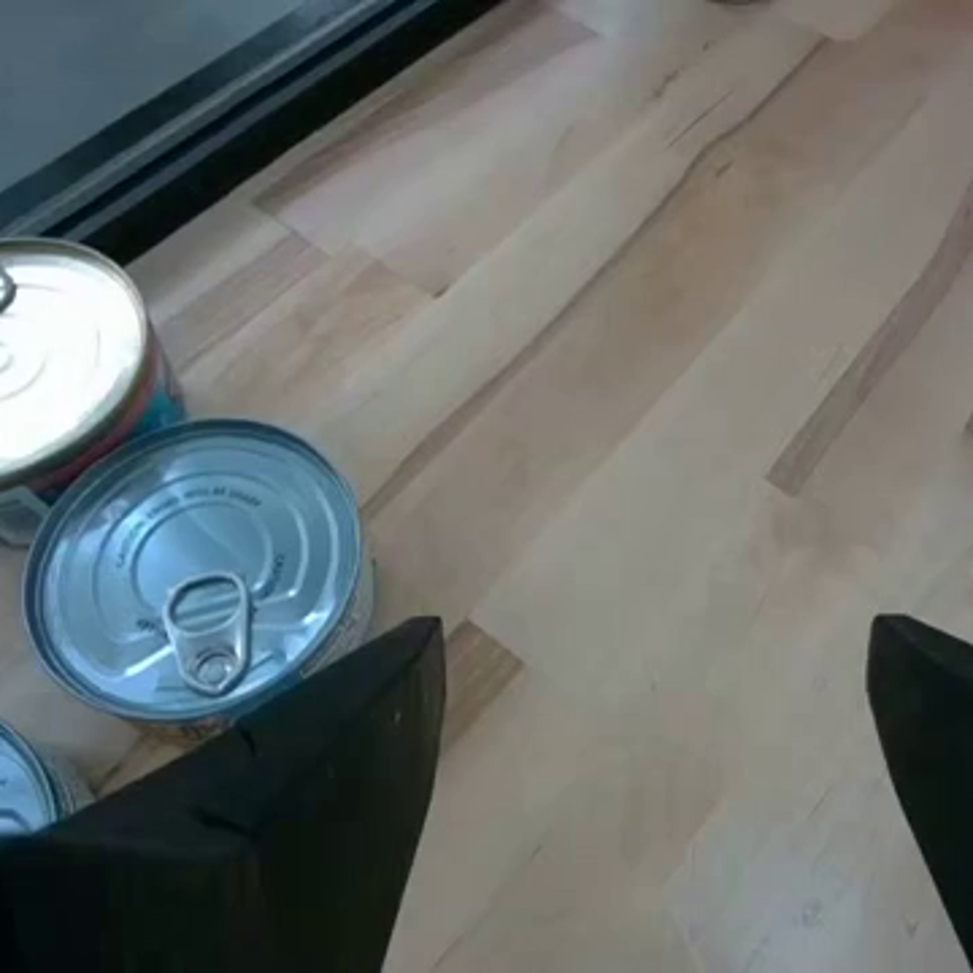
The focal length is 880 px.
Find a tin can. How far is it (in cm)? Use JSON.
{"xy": [201, 595], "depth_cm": 22.4}
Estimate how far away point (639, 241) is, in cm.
33.2
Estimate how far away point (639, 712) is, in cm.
24.6
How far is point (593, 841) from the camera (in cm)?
22.9
